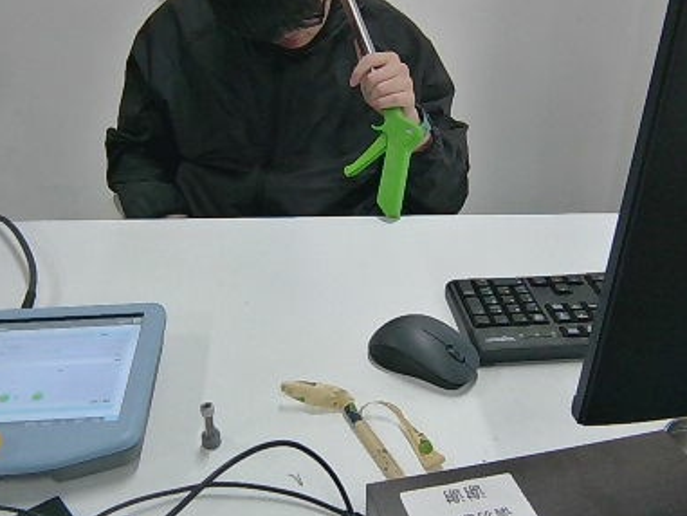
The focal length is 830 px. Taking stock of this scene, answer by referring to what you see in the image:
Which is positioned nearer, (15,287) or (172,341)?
(172,341)

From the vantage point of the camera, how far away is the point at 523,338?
80.6 centimetres

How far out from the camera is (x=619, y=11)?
2.20 metres

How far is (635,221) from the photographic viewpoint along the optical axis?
43.3 cm

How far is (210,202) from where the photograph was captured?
129.3cm

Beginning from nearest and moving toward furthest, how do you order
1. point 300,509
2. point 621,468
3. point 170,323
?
point 621,468, point 300,509, point 170,323

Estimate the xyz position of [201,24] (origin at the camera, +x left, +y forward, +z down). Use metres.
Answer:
(0.225, 1.308, -0.370)

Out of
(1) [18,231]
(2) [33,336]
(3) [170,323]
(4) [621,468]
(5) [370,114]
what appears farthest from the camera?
(5) [370,114]

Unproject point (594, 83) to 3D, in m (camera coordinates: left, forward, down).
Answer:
(-0.688, 2.292, -0.478)

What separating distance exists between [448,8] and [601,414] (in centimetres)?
183.0

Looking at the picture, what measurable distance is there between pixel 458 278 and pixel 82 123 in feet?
5.30

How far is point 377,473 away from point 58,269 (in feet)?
1.60

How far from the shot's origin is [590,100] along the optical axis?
231.4 centimetres

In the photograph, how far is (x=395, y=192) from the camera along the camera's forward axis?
3.498 ft

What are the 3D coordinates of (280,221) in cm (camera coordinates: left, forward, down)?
(8.2, 107.5, -4.8)

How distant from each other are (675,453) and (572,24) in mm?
1829

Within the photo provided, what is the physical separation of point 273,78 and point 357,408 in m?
0.71

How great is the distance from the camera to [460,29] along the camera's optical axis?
7.231 ft

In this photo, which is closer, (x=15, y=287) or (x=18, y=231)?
(x=15, y=287)

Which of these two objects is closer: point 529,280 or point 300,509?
point 300,509

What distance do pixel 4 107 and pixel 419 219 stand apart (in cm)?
156.9

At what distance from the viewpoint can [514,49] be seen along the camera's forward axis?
223.6 cm

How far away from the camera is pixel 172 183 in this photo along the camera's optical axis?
135.2 cm
